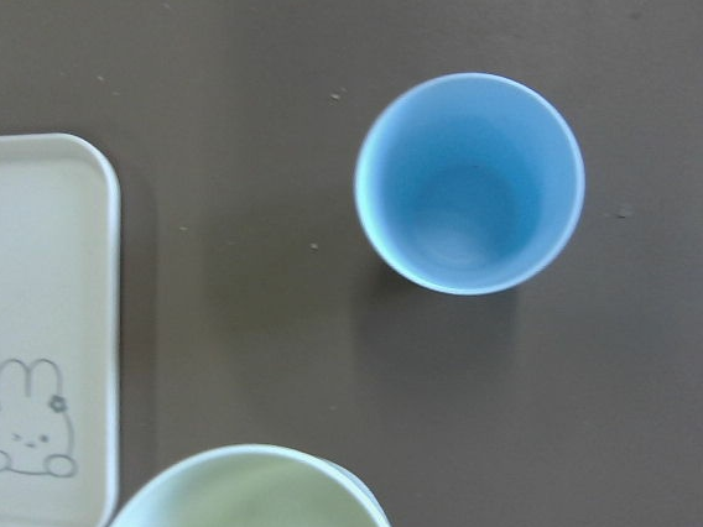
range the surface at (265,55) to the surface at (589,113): 6.5 in
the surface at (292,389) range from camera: 11.4 in
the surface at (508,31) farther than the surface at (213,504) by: 2.6 in
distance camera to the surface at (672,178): 10.3 in
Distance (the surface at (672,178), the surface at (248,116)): 8.2 in
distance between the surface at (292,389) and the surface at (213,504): 3.3 in
